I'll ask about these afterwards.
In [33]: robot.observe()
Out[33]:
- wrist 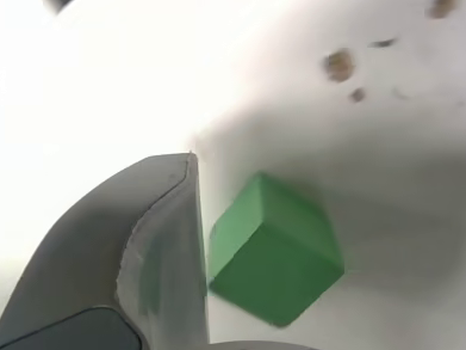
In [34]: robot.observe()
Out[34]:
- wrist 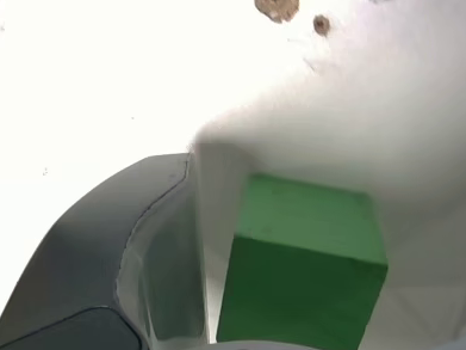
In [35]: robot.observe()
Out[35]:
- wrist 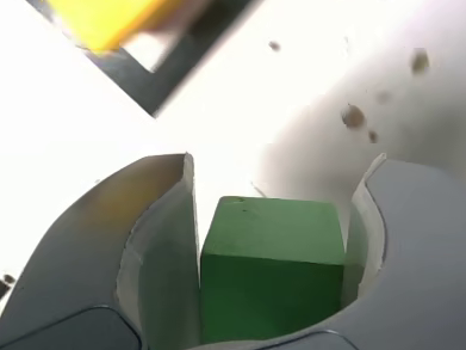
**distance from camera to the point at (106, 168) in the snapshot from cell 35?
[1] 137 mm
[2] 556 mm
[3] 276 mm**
3

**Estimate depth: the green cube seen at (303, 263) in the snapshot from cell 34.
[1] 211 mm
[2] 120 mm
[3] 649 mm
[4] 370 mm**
2

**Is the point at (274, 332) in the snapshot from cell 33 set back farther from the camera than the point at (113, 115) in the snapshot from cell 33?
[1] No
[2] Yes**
2

